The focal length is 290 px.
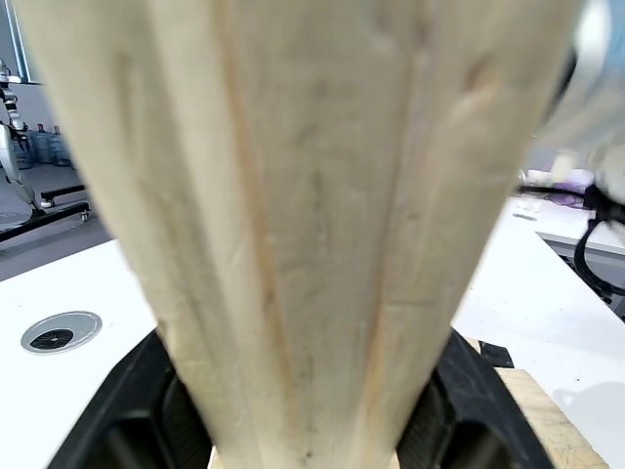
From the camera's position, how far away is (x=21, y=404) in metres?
0.20

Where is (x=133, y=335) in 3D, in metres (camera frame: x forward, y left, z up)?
(0.266, 0.160, -0.072)

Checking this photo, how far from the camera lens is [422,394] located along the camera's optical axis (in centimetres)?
6.0

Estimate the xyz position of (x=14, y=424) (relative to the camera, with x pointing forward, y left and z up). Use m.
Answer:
(0.184, 0.191, -0.108)

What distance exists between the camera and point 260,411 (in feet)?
0.20

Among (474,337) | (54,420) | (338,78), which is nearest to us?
(338,78)

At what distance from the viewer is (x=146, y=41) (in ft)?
0.15

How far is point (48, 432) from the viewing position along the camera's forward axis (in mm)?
184

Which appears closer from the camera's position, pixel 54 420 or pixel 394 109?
pixel 394 109

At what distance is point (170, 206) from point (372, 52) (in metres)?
0.04

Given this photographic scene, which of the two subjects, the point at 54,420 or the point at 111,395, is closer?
the point at 111,395

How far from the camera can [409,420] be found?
2.46 inches

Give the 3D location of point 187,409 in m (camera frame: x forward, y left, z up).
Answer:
(0.060, 0.025, -0.031)

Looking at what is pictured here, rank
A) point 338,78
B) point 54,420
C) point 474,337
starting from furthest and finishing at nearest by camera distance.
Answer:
point 474,337 > point 54,420 > point 338,78

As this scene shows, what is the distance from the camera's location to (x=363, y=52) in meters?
0.04

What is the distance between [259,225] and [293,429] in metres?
0.04

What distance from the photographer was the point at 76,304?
293 millimetres

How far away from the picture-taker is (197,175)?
0.162 feet

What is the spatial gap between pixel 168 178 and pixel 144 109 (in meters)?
0.01

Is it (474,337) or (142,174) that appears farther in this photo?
(474,337)

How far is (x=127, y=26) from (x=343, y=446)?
3.38 inches
